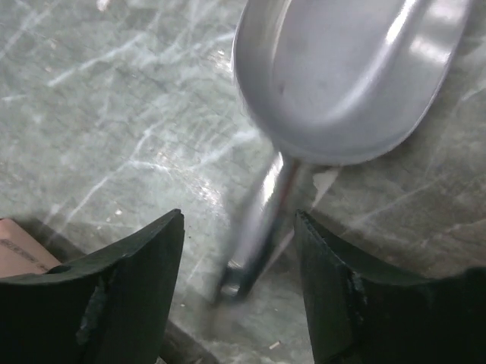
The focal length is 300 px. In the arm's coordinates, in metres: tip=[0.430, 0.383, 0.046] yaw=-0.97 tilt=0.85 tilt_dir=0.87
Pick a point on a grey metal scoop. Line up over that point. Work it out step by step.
Grey metal scoop: pixel (339, 77)
Where the gripper would land: (252, 209)
Gap right in the image: about 0.047 m
Gap up in the image: about 0.070 m
Image right, in the arm's axes = (cos(yaw), sin(yaw)) = (cos(-0.97), sin(-0.97)) = (0.565, -0.825)
Image up, in the arm's axes = (-sin(yaw), cos(yaw)) = (0.825, 0.565)
Move = gap right * image right + gap up * image up = 0.047 * (0.565, -0.825) + 0.070 * (0.825, 0.565) = (0.084, 0.001) m
New position = tip + move = (0.430, 0.383) + (0.084, 0.001) = (0.514, 0.384) m
Distance to move = sqrt(0.084^2 + 0.001^2) = 0.084 m
Lined up to begin with (within 0.02 m)? 0.084 >= 0.02, so no
